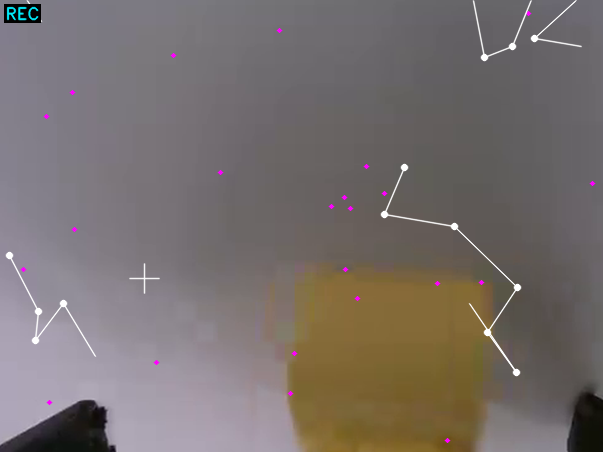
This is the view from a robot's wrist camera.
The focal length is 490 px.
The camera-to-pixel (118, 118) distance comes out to 7.6 centimetres.
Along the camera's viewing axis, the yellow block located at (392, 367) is 7.7 centimetres out.
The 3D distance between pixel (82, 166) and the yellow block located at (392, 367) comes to 6.1 centimetres.
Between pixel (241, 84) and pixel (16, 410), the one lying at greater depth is pixel (16, 410).
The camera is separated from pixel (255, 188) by 7.7 centimetres.
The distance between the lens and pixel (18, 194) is 9.2 centimetres.
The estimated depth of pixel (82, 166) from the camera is 8.4 centimetres.
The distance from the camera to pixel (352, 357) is 8.0 centimetres.
